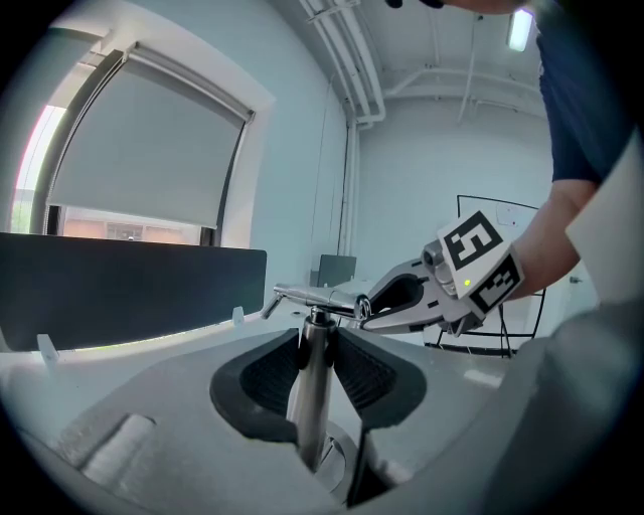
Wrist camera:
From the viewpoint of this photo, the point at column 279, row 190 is 0.692 m away.
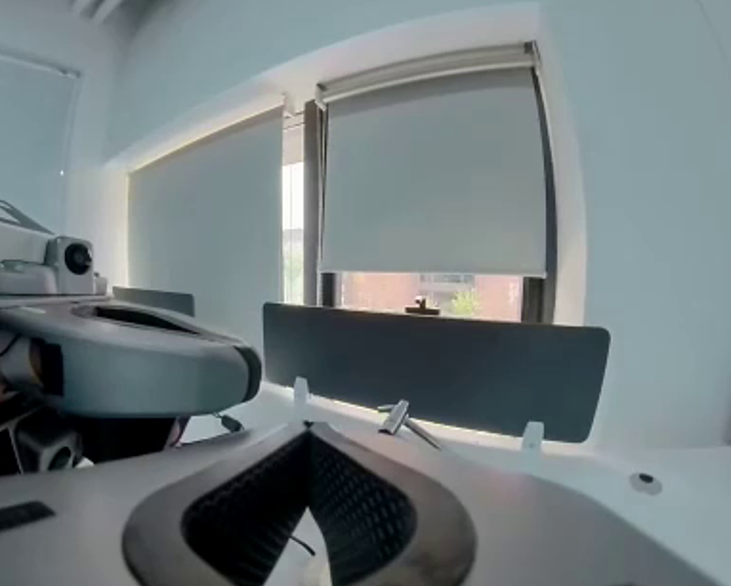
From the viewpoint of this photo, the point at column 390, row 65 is 0.809 m away.
